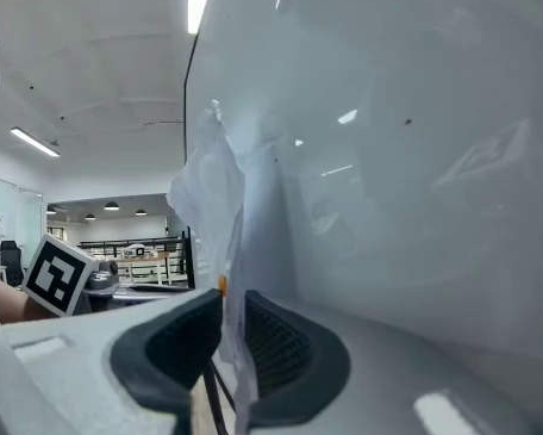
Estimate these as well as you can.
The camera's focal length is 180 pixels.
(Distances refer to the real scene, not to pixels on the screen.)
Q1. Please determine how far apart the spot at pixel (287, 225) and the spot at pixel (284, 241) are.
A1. The vector from the spot at pixel (287, 225) to the spot at pixel (284, 241) has a length of 1.1 cm.

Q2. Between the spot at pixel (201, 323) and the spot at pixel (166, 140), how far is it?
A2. The distance of the spot at pixel (166, 140) from the spot at pixel (201, 323) is about 496.1 cm.

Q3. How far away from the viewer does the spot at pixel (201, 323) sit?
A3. The camera is separated from the spot at pixel (201, 323) by 8.2 cm.

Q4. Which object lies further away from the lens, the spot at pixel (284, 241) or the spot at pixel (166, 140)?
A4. Ranking the spot at pixel (284, 241) and the spot at pixel (166, 140) by depth, the farther comes out as the spot at pixel (166, 140).

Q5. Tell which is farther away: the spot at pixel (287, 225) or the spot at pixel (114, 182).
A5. Between the spot at pixel (287, 225) and the spot at pixel (114, 182), the more distant from the lens is the spot at pixel (114, 182).

